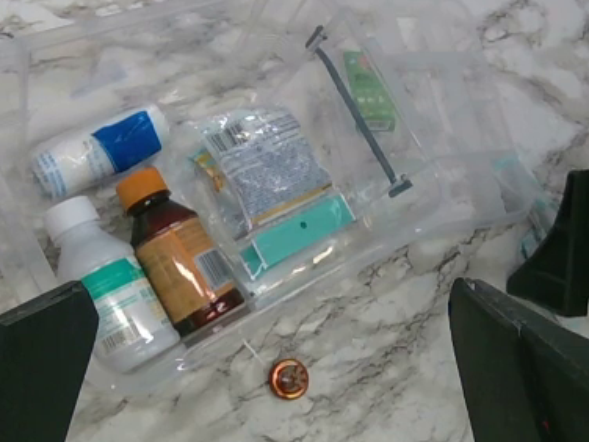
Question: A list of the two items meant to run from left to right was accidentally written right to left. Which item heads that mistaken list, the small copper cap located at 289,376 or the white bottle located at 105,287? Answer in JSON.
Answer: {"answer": "the small copper cap"}

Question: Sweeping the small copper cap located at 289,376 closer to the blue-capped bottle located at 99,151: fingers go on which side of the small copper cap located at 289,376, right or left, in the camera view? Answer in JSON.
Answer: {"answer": "right"}

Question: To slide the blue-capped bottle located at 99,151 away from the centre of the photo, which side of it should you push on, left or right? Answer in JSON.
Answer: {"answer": "right"}

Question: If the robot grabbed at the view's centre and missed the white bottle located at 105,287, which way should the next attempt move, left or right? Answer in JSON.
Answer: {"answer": "left"}

